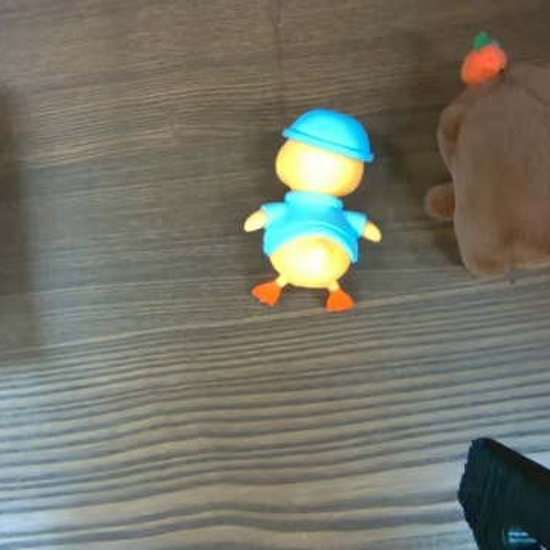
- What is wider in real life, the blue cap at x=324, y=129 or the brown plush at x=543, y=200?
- The brown plush.
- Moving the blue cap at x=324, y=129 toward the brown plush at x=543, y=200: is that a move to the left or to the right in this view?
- Right.
